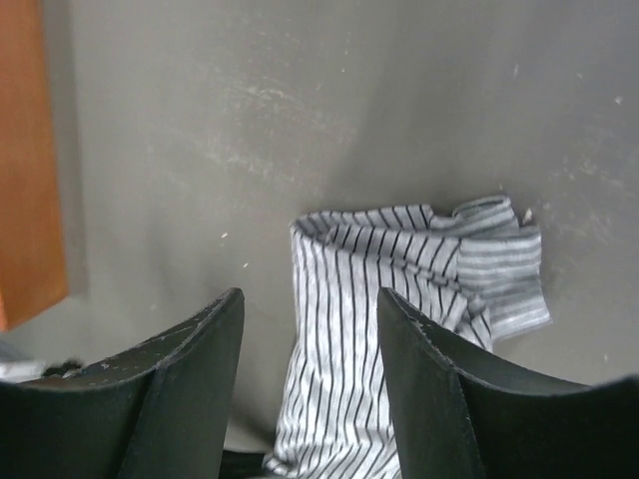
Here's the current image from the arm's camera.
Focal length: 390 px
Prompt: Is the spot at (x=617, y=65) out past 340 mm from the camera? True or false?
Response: false

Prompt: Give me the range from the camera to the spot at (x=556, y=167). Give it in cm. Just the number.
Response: 15.4

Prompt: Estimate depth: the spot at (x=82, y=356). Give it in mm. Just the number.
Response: 332

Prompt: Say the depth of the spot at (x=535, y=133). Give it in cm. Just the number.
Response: 15.2

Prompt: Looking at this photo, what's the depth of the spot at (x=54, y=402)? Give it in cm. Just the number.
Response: 4.3

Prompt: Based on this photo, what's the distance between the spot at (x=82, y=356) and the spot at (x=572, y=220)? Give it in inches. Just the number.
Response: 14.5

